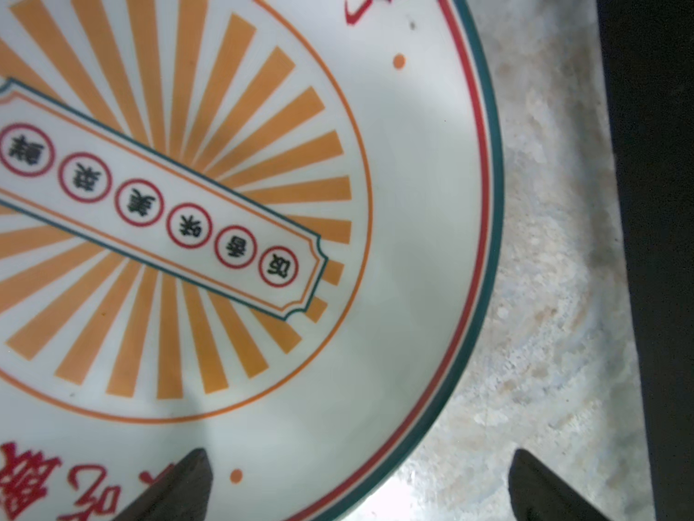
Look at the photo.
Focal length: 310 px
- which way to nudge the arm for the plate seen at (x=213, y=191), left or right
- left
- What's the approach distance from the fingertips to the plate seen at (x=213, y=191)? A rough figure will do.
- 0.04 m
